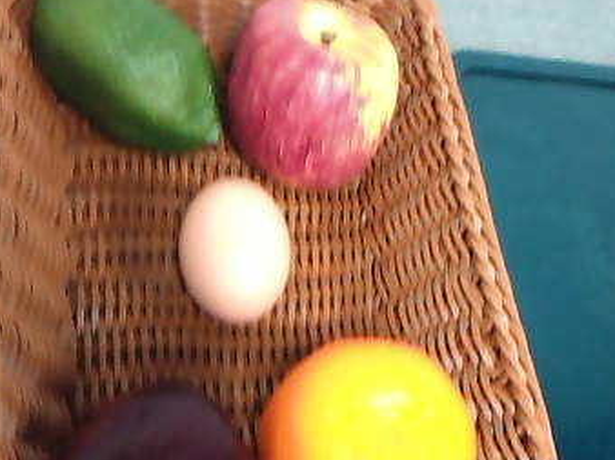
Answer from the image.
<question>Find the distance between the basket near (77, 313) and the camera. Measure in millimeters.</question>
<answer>319 mm.</answer>
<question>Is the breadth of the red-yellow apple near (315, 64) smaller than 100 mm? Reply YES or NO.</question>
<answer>YES.</answer>
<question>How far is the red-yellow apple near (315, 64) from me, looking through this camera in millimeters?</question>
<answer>318 mm.</answer>
